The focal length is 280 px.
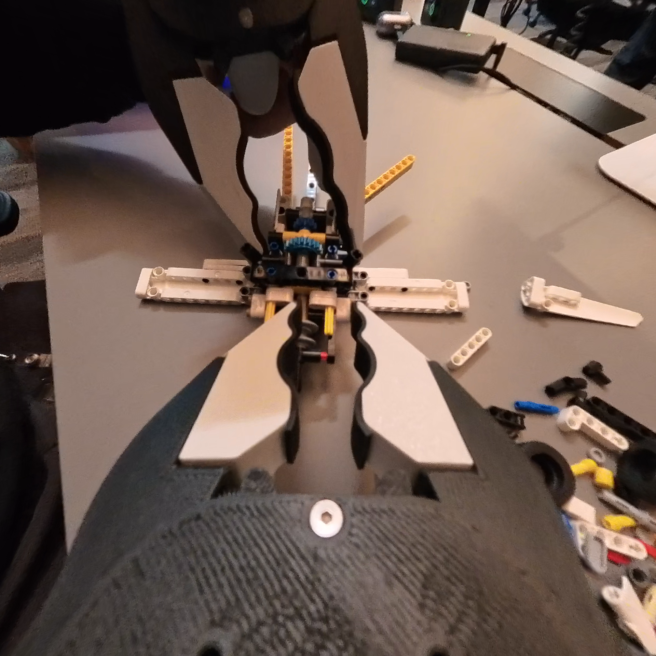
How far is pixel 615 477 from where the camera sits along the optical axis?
155 millimetres

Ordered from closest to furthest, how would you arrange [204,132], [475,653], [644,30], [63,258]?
[475,653]
[204,132]
[63,258]
[644,30]

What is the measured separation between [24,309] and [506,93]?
0.641 meters

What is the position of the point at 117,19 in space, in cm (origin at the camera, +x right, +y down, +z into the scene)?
(-14.0, -20.5, 18.3)

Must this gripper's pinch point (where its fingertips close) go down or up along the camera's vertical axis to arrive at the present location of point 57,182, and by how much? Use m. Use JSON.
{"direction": "up", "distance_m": 0.119}

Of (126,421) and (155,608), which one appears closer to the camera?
(155,608)

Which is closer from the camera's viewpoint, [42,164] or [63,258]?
[63,258]

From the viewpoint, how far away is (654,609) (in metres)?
0.122

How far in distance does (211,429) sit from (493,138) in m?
0.420

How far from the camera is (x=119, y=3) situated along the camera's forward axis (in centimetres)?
17.9

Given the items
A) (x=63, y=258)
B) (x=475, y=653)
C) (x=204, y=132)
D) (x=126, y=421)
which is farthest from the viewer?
(x=63, y=258)

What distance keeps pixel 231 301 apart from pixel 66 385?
0.355 ft

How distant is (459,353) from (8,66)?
366 millimetres

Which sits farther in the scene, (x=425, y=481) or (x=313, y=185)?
(x=313, y=185)

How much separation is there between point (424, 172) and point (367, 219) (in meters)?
0.099

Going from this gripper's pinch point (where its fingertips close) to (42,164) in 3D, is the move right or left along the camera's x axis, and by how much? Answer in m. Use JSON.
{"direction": "left", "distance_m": 0.273}

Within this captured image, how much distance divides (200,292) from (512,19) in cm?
394.9

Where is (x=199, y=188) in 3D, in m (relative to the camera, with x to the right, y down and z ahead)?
(-0.121, -0.131, 0.258)

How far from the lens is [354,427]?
7.7 centimetres

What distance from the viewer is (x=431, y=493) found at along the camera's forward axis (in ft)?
0.198

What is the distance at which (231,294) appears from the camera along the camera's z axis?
0.194 m

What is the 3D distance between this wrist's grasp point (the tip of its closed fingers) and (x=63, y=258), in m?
0.215

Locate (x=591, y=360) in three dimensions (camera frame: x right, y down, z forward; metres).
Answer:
(0.175, 0.022, 0.183)

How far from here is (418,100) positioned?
0.362 meters

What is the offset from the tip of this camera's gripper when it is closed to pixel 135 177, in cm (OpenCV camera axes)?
(-18.3, -12.9, 10.8)

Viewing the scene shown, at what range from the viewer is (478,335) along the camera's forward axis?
187 millimetres

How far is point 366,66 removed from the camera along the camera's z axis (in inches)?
5.12
